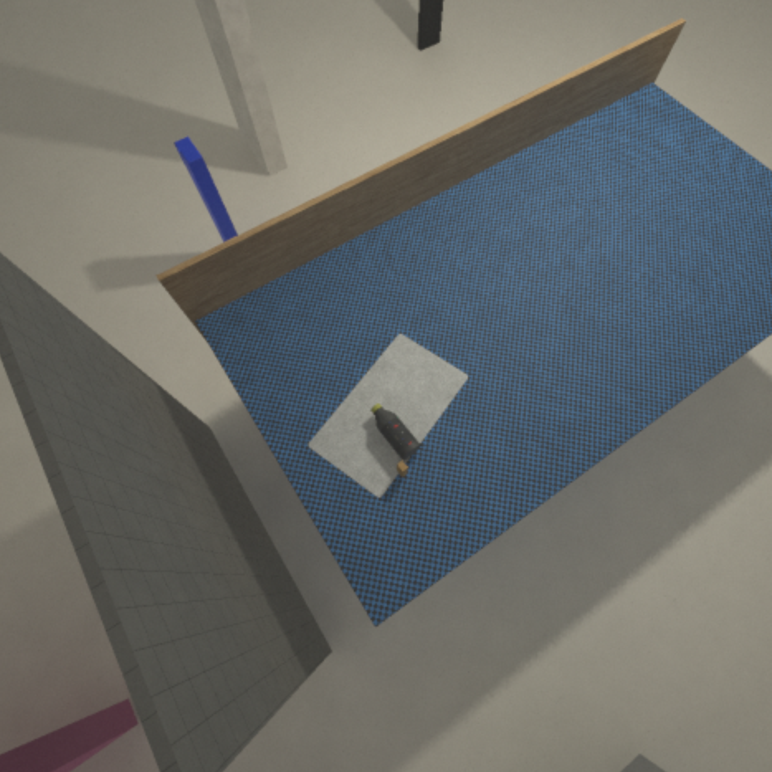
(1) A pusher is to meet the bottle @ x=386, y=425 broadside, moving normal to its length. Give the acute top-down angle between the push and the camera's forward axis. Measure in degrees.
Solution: Roughly 53 degrees.
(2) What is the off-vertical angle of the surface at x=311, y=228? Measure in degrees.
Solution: Roughly 0 degrees.
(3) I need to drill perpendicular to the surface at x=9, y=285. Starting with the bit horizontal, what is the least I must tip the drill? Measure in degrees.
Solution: Roughly 0 degrees.
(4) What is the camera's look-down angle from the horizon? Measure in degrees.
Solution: Roughly 66 degrees.
